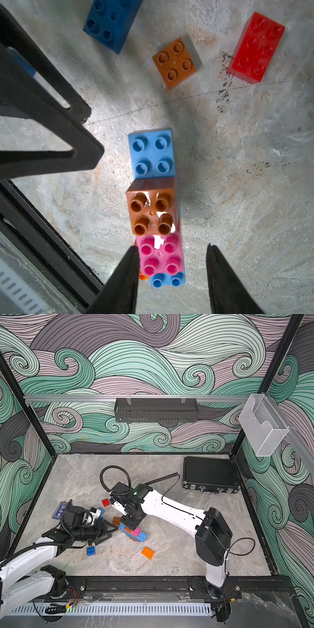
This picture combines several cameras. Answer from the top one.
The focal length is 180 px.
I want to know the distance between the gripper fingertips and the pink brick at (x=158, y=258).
Distance is 3.4 cm.

